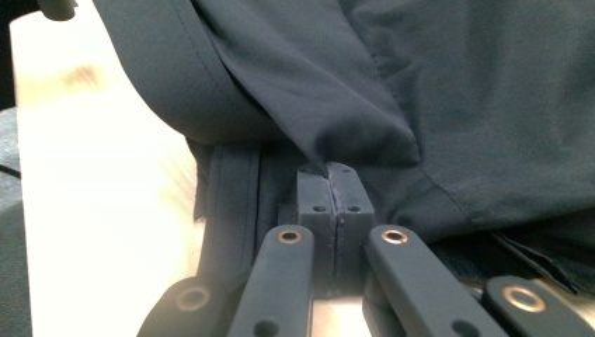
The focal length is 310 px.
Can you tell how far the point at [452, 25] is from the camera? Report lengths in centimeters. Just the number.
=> 18.9
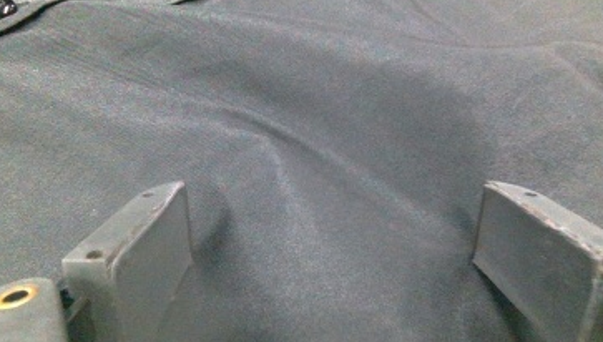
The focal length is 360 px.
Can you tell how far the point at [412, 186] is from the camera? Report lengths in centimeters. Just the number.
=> 12.6
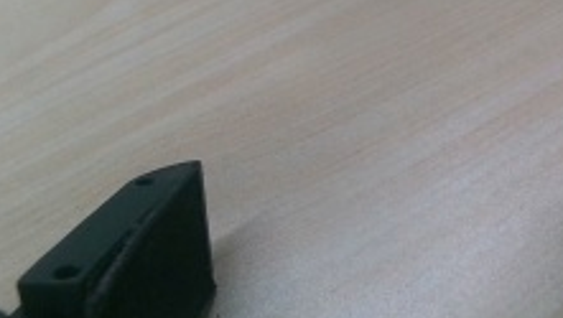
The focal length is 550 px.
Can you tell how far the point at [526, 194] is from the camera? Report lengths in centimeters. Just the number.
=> 10.8
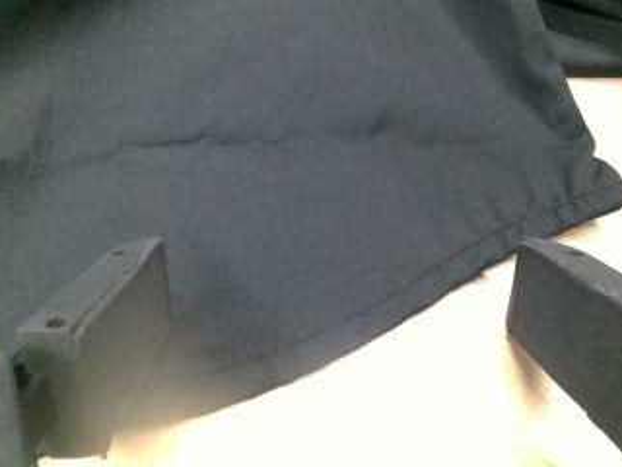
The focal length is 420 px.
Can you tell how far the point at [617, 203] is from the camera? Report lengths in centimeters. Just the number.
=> 10.2
